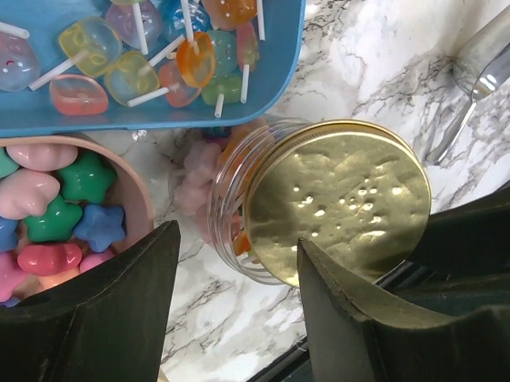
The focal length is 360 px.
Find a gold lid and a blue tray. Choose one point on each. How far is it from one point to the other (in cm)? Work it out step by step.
Gold lid: at (342, 184), depth ~ 15.0 cm
Blue tray: at (45, 6), depth ~ 13.3 cm
Difference in the image plane ~ 13.4 cm
Depth difference = 15.0 - 13.3 = 1.7 cm
Total distance = sqrt(difference in the image plane**2 + depth difference**2) = sqrt(13.4**2 + 1.7**2) = 13.5 cm
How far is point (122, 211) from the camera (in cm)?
17.0
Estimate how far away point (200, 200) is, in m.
0.183
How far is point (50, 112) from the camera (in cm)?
13.6
